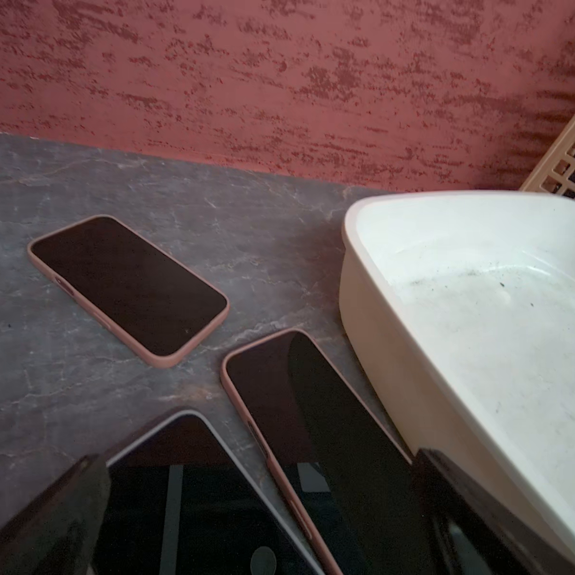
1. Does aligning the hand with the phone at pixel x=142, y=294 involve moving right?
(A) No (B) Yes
A
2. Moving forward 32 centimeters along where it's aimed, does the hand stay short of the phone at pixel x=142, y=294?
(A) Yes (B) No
B
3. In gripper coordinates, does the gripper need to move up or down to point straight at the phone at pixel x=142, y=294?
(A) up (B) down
B
